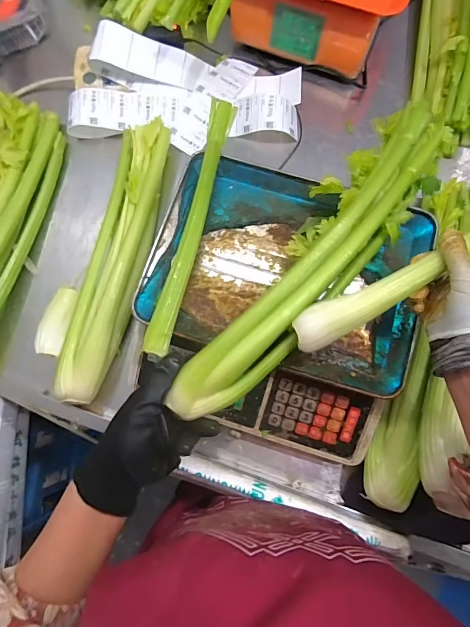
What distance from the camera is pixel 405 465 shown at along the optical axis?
437 millimetres

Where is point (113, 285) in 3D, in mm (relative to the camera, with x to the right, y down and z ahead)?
(-168, -41, 527)

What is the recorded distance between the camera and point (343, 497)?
49.5 centimetres

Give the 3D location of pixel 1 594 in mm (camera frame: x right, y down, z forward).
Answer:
(-174, 209, 300)

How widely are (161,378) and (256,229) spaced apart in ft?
0.719

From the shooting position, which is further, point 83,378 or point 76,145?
point 76,145

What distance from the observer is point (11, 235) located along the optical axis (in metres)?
0.563

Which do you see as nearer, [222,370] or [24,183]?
[222,370]

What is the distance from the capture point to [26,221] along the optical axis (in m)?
0.579

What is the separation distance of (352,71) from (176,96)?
0.291m

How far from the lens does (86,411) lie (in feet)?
1.744

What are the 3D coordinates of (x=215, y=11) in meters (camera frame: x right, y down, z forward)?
(-0.026, -0.406, 0.484)

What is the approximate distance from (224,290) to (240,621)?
315mm

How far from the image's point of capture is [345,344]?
0.440 metres

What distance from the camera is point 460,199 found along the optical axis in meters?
0.517

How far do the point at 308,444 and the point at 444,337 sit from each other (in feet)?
0.729

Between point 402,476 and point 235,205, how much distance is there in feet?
1.264

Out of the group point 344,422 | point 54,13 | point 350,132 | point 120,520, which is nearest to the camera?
point 120,520

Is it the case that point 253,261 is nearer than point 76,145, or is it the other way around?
point 253,261

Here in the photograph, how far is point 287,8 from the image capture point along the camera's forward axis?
21.80 inches

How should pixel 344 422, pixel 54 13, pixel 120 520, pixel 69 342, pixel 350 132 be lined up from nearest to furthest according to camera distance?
pixel 120 520 < pixel 344 422 < pixel 69 342 < pixel 350 132 < pixel 54 13

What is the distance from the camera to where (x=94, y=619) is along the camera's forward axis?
0.721 ft

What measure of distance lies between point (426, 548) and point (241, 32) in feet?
2.619
